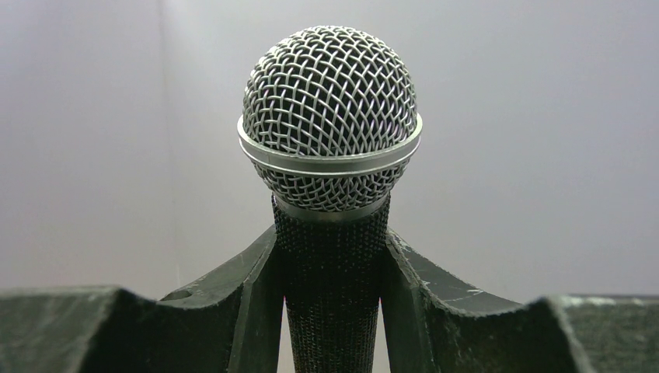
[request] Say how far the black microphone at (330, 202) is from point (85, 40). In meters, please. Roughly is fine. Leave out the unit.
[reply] 0.77
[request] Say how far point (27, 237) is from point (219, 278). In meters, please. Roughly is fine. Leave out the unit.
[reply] 0.76
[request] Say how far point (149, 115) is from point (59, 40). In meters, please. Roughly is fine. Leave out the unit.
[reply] 0.20
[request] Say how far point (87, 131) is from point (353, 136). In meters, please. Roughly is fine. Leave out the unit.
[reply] 0.77
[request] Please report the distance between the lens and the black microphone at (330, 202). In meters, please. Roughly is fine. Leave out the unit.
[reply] 0.09
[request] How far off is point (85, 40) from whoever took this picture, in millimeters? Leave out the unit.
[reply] 626
